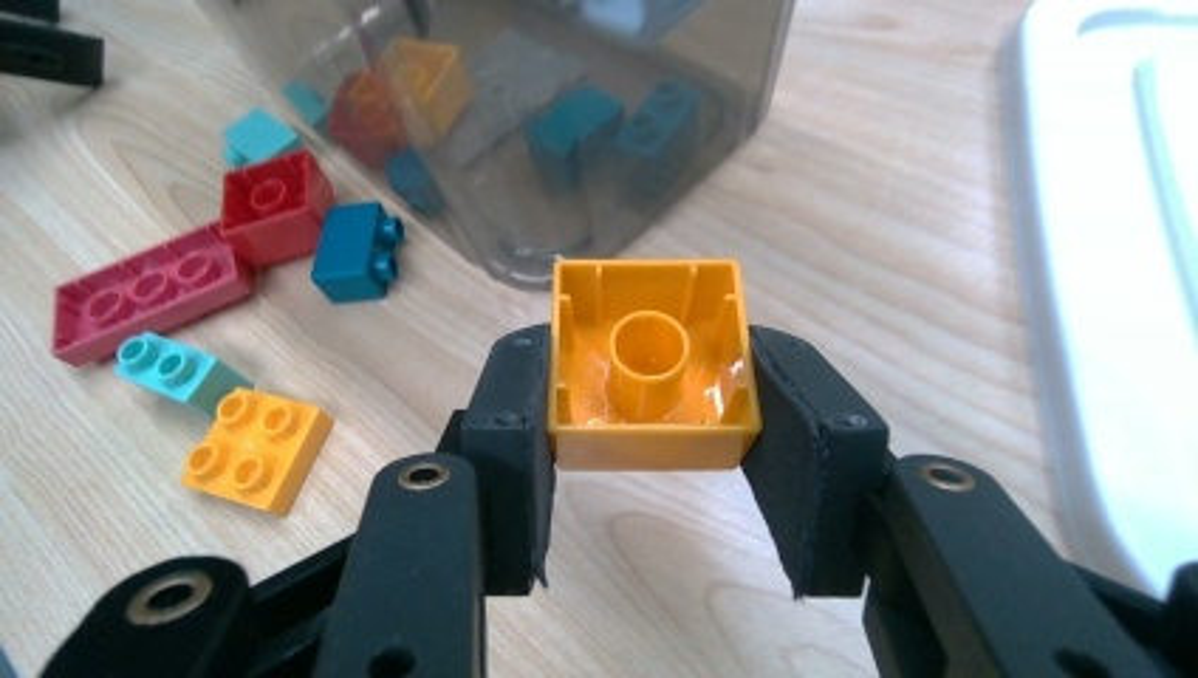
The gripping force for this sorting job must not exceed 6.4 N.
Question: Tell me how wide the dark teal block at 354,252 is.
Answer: Around 3 centimeters across.

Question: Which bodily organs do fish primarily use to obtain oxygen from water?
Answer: Their gills

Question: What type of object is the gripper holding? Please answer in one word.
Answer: Brick

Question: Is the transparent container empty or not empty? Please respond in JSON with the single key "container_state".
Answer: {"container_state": "not empty"}

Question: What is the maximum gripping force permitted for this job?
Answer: The maximum permitted gripping force is 6.4 N.

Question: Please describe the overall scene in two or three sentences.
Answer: A black two-fingered gripper holds a yellow-orange toy brick with its hollow underside facing the camera, above a light wood-grain surface. Several red, teal and yellow-orange bricks lie on the left, beside a transparent container with more bricks visible in it. A white object with a raised edge is partly visible on the right.

